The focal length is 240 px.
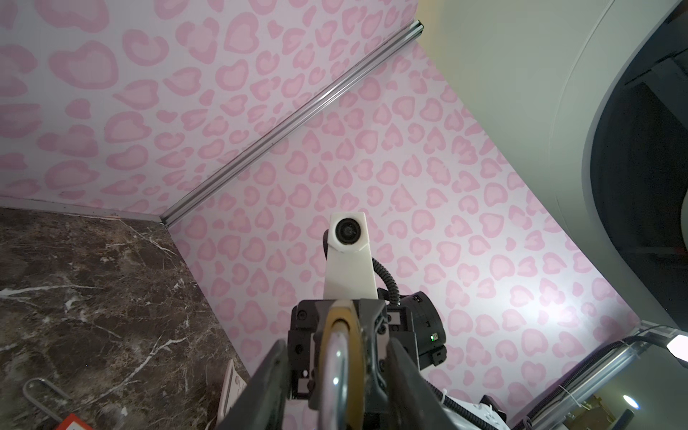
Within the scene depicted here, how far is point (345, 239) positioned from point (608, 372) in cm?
89.7

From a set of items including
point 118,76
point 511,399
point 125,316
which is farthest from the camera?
point 511,399

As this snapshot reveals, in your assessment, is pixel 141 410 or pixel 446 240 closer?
pixel 141 410

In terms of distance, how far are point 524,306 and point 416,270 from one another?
12.52 inches

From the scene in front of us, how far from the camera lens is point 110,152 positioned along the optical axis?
45.5cm

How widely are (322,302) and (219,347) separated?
21.34 inches

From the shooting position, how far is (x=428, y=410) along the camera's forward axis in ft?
0.20

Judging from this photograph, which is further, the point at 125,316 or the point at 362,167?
the point at 362,167

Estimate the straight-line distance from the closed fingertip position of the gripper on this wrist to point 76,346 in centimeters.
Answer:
46.6

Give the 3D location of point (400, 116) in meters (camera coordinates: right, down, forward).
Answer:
(0.205, -0.287, 0.752)

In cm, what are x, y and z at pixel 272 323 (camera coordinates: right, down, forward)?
(-18.5, 30.2, 71.8)

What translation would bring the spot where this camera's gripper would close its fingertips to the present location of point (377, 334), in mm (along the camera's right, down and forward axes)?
(31, 29, 77)

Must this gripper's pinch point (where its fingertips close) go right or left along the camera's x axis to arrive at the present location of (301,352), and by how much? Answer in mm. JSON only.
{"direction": "left", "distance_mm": 25}

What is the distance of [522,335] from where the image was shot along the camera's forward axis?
682 millimetres

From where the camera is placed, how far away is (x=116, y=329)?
16.05 inches

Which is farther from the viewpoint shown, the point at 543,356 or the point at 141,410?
the point at 543,356

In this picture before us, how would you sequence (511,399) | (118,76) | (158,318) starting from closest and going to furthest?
1. (118,76)
2. (158,318)
3. (511,399)

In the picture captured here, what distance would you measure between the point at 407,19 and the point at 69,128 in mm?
839

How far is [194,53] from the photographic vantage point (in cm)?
41.1

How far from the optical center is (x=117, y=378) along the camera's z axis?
366mm

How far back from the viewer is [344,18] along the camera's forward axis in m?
0.56

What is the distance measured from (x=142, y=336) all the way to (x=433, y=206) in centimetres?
74.7

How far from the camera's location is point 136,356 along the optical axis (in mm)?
409

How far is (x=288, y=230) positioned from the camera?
2.431 ft

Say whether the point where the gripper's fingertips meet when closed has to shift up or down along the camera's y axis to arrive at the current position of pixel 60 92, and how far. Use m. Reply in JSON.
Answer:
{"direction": "up", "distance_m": 0.211}

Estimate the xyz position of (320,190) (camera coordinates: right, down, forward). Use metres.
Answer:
(-0.044, -0.071, 0.744)

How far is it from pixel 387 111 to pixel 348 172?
0.712ft
